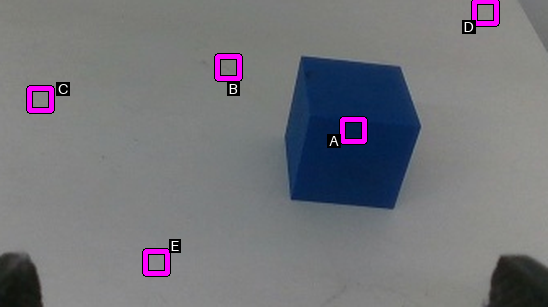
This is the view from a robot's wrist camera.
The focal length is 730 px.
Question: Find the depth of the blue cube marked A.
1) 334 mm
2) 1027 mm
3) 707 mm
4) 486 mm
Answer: 1) 334 mm

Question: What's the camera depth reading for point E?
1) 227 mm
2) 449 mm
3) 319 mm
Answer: 3) 319 mm

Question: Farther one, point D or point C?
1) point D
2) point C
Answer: 1) point D

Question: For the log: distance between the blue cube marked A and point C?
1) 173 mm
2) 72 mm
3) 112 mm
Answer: 1) 173 mm

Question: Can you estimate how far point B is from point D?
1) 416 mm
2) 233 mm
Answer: 2) 233 mm

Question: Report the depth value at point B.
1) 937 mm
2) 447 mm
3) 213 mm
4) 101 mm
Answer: 2) 447 mm

